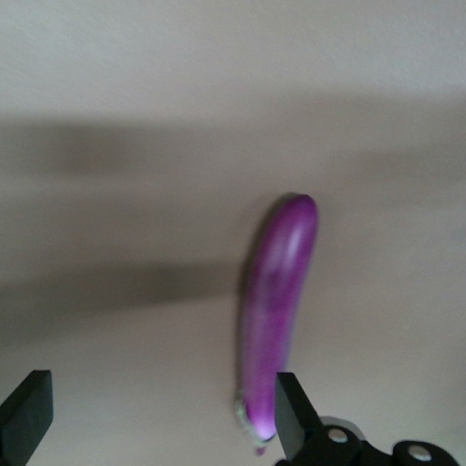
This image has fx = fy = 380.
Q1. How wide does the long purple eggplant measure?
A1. approximately 3.8 centimetres

